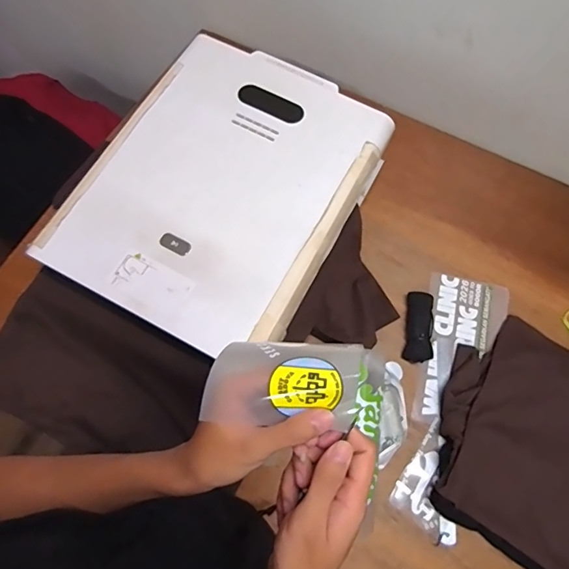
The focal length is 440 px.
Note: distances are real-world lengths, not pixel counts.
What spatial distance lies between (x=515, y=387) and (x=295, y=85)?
0.657m

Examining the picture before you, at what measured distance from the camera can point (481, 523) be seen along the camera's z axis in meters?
0.676

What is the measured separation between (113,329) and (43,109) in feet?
3.003

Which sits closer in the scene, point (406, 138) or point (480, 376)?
point (480, 376)

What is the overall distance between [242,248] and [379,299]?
12.01 inches

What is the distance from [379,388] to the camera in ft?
2.330

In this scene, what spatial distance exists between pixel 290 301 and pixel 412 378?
11.60 inches

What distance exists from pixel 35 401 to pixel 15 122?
0.871 meters

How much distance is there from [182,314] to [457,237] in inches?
22.67

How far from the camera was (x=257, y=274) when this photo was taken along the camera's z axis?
2.132ft

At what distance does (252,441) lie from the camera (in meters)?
0.319

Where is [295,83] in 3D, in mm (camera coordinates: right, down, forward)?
(19, -359, 781)

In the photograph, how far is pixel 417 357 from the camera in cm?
78.2

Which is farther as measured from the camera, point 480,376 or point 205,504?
point 480,376

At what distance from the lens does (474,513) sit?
681mm

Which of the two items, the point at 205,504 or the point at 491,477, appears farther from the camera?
the point at 491,477

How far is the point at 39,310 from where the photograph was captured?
29.84 inches

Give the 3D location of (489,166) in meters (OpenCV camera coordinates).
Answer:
(0.455, -0.262, 0.967)

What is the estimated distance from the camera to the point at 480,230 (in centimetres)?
89.3

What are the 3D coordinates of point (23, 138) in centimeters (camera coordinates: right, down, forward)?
(-76.3, -42.6, 127.9)

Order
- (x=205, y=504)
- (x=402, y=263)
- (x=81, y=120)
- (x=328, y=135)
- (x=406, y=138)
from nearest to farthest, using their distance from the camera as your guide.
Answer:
(x=205, y=504)
(x=328, y=135)
(x=402, y=263)
(x=406, y=138)
(x=81, y=120)

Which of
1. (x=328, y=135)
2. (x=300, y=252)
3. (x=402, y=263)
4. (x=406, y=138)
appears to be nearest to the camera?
(x=300, y=252)

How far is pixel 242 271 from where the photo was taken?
65.1 centimetres
